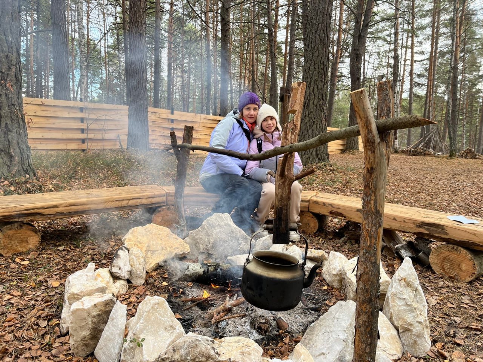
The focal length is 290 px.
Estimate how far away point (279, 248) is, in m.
3.141
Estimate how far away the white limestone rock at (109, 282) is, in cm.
254.5
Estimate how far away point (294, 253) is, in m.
3.107
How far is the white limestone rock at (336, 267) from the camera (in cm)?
286.6
